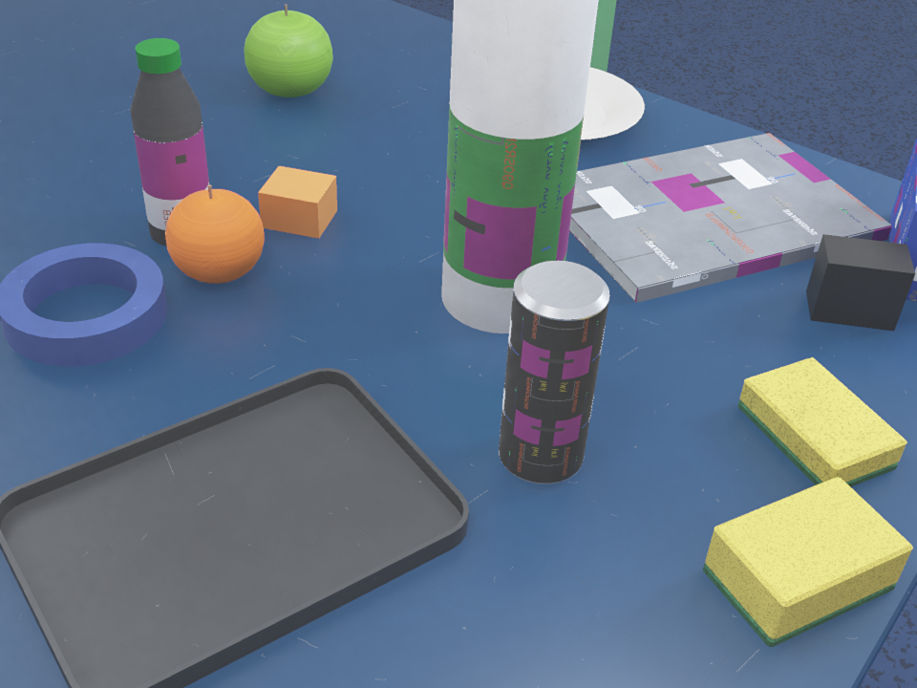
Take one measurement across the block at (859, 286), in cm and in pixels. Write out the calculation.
Actual size: about 6.2 cm
Edge pixels: (855, 325), (866, 240)
Size in the image = sqrt((866 - 855)^2 + (325 - 240)^2) = 86 px
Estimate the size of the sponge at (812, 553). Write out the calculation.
Actual size: about 9.8 cm
Edge pixels: (724, 596), (884, 520)
Size in the image = sqrt((884 - 724)^2 + (596 - 520)^2) = 177 px
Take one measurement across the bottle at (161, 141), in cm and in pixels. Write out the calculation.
Actual size: about 4.8 cm
Edge pixels: (135, 146), (202, 135)
Size in the image = sqrt((202 - 135)^2 + (146 - 135)^2) = 68 px
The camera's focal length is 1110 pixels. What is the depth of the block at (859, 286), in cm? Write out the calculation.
Distance from the camera = focal length * actual size / size in the image = 1110 * 6.2 / 86 = 80.0 cm
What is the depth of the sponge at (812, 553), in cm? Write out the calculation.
Distance from the camera = focal length * actual size / size in the image = 1110 * 9.8 / 177 = 61.5 cm
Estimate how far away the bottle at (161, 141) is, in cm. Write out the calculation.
Distance from the camera = focal length * actual size / size in the image = 1110 * 4.8 / 68 = 78.4 cm
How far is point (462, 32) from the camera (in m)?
0.669
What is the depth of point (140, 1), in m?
1.214
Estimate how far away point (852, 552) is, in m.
0.594
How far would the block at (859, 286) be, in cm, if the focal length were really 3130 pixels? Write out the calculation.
Distance from the camera = focal length * actual size / size in the image = 3130 * 6.2 / 86 = 225.7 cm
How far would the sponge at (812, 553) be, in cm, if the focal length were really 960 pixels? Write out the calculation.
Distance from the camera = focal length * actual size / size in the image = 960 * 9.8 / 177 = 53.2 cm
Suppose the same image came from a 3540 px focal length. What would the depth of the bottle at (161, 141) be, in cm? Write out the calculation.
Distance from the camera = focal length * actual size / size in the image = 3540 * 4.8 / 68 = 249.9 cm
